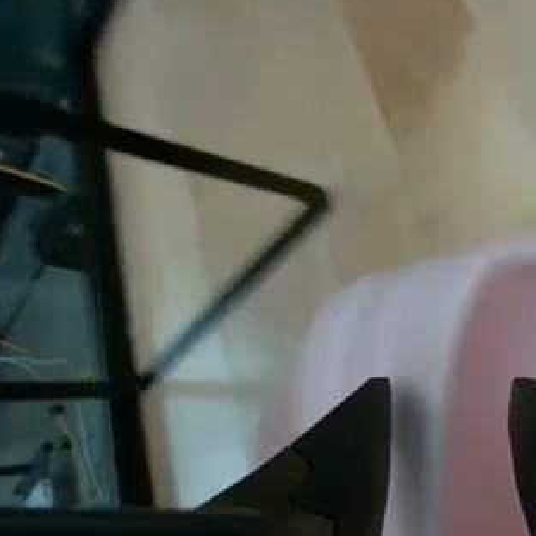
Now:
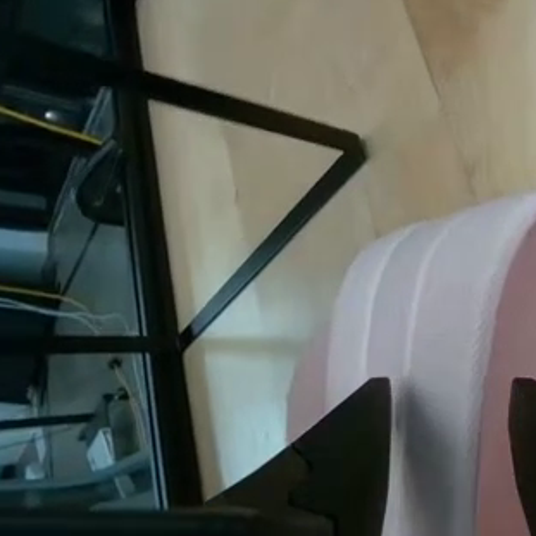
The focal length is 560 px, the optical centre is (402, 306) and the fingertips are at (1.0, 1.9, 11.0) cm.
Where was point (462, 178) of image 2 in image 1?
[422, 230]
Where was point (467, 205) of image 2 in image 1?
[427, 257]
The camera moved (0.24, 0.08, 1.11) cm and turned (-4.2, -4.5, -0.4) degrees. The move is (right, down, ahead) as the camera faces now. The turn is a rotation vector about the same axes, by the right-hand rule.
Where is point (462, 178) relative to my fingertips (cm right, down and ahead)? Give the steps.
Same point in image 1: (422, 230)
Lens distortion: small
Corrected for the turn = (422, 230) rotated by (4.2, 4.5, 0.4) degrees = (468, 187)
Parallax in y = 187 - 178 = 9 px, too small to triangulate
Depth ≈ 18.1 cm
Right of the camera = (x - centre x) × depth / focal length = (462 - 402) × 18.1 / 560 = 1.9 cm
Down from the camera = (y - centre y) × depth / focal length = (178 - 306) × 18.1 / 560 = -4.1 cm
From the fingertips = (right, down, depth) - fingertips = (1.9, -4.1, 18.1) - (1.0, 1.9, 11.0) = (0.9, -6.0, 7.1) cm
If I closed now, would that point be between the fingertips? no
